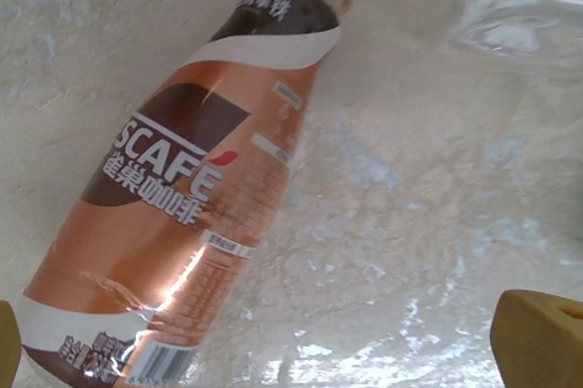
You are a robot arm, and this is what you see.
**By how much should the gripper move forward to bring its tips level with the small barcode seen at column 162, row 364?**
~0.024 m.

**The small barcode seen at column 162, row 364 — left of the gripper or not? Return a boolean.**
True

